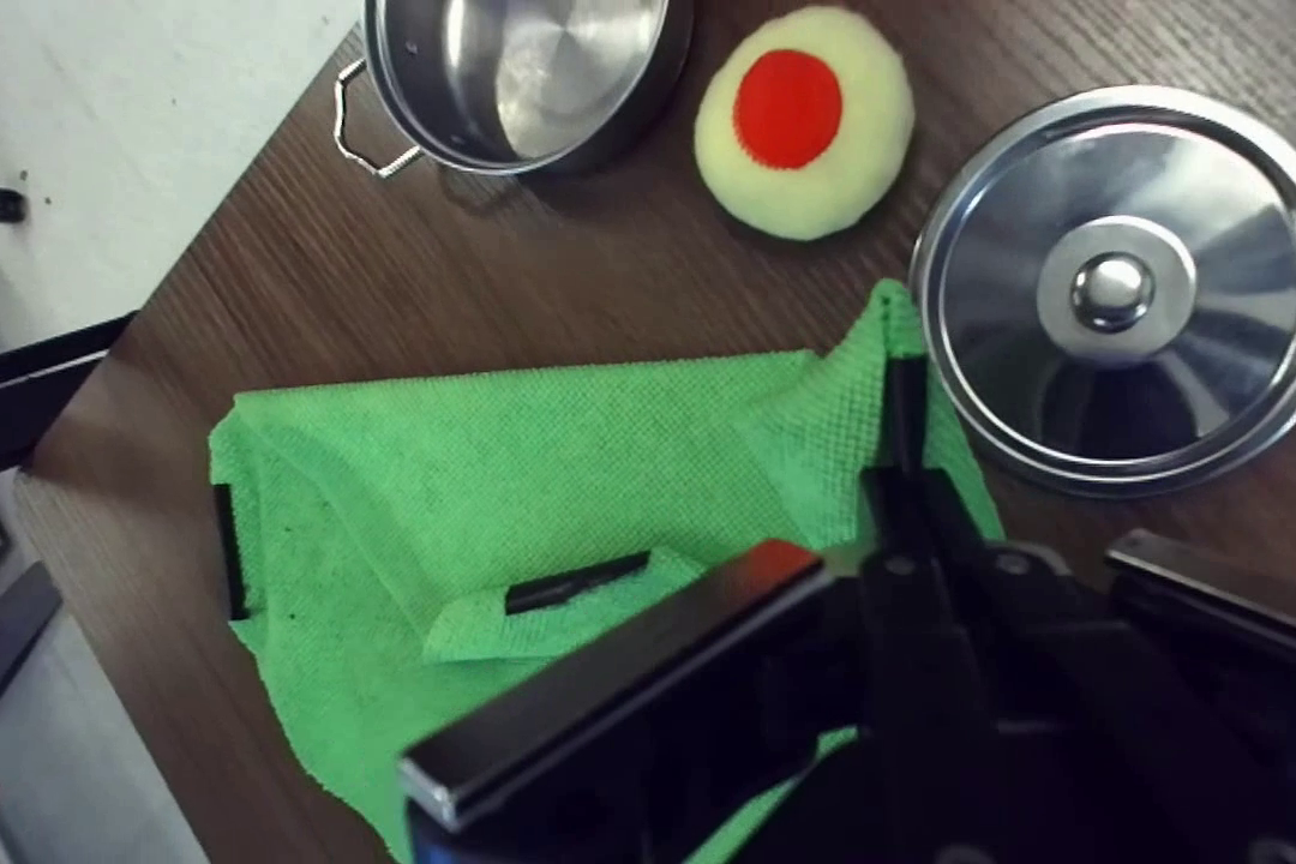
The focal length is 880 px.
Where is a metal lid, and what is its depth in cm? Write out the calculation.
Position in the image: (1115, 288)
Opposite edges: (1044, 107), (1226, 470)
Size in pixels = sqrt((1226 - 1044)^2 + (470 - 107)^2) = 406 px
Physical size: about 9.7 cm
Depth = focal length * physical size / size in pixels = 880 * 9.7 / 406 = 21.0 cm
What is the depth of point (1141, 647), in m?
0.10
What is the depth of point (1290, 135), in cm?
20.2
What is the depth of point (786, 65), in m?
0.21
